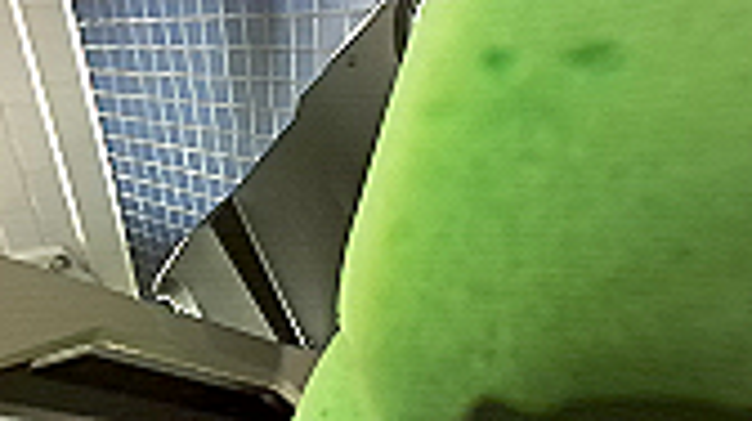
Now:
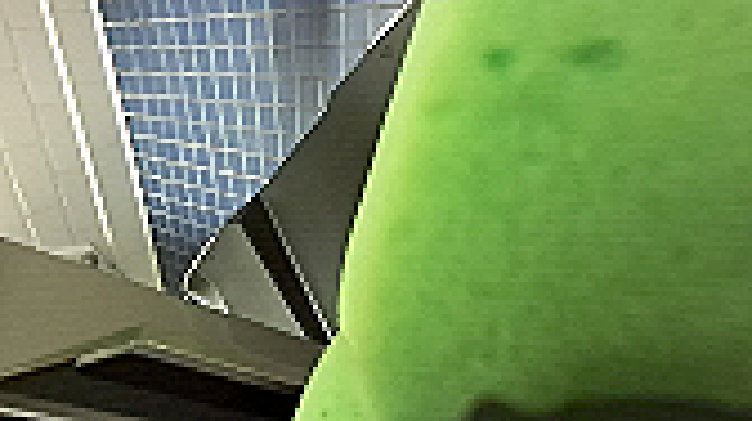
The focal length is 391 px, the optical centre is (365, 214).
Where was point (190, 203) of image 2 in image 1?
[161, 204]
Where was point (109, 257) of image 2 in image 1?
[82, 258]
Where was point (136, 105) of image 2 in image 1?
[109, 104]
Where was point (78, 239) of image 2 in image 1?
[48, 240]
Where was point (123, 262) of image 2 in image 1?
[95, 261]
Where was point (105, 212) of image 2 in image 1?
[78, 213]
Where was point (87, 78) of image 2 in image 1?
[59, 78]
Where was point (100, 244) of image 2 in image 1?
[73, 245]
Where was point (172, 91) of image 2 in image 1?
[145, 91]
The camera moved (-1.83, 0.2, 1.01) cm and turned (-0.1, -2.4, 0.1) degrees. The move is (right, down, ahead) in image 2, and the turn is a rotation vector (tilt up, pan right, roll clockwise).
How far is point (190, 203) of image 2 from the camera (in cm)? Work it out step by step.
In image 1: (161, 204)
Lens distortion: small
Without the rotation = (161, 204) rotated by (0.1, 2.4, -0.1) degrees = (181, 204)
Disparity in x = 181 - 190 = -9 px, too small to triangulate
Estimated depth ≈ 99.8 cm
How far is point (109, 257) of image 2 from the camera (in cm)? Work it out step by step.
In image 1: (82, 258)
Lens distortion: small
Without the rotation = (82, 258) rotated by (0.1, 2.4, -0.1) degrees = (106, 257)
Disparity in x = 106 - 109 = -3 px, too small to triangulate
Estimated depth ≈ 107.8 cm
